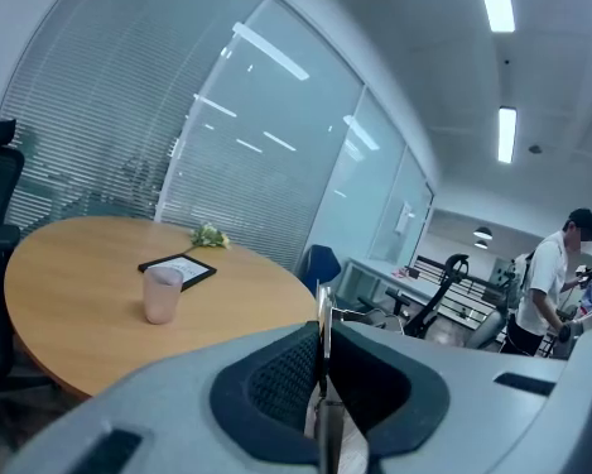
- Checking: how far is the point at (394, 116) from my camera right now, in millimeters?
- About 1733 mm
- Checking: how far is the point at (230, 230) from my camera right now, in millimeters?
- About 1190 mm
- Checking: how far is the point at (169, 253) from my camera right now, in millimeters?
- About 642 mm
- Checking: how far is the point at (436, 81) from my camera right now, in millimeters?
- About 1680 mm
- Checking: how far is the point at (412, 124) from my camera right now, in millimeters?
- About 1975 mm
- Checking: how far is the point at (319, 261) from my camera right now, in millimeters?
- About 1606 mm
